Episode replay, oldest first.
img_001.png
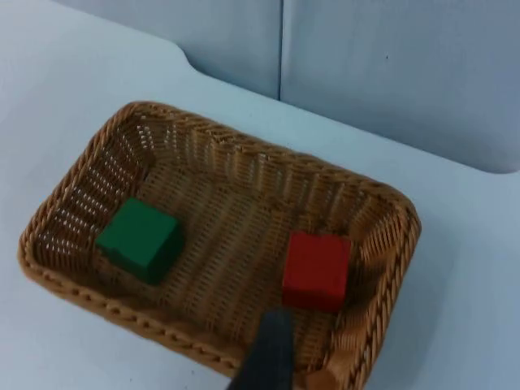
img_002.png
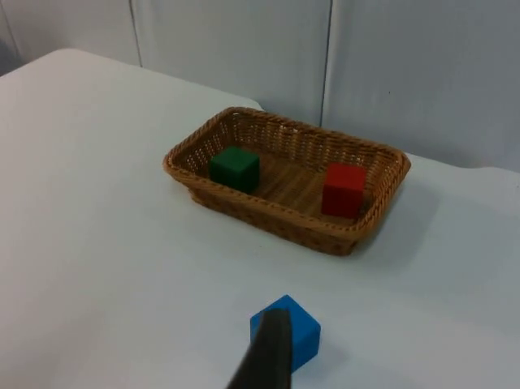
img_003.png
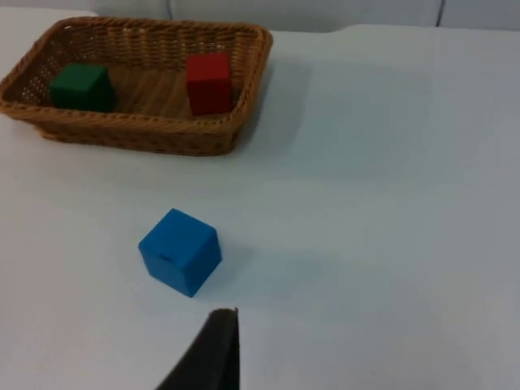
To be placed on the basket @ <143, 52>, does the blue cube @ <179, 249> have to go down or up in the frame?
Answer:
up
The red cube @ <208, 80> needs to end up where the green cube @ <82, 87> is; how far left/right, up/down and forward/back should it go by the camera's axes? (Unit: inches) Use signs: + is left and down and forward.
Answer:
(5.5, 0.3, 0.2)
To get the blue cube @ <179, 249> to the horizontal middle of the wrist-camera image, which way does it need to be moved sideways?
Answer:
right
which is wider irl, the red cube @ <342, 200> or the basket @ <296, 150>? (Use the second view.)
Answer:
basket
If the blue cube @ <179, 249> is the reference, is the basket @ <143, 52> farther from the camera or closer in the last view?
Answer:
farther
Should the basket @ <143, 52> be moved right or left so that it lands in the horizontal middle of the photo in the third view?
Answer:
right
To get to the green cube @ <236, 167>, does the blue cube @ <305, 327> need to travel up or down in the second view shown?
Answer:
up
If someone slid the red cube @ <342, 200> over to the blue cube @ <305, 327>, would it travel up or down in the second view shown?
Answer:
down
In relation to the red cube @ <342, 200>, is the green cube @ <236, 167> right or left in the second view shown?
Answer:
left
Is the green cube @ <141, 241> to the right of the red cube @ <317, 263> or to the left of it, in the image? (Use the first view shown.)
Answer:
left
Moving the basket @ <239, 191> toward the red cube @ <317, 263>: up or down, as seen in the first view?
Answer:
down
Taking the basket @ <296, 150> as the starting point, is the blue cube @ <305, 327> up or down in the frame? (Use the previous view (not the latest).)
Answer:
down
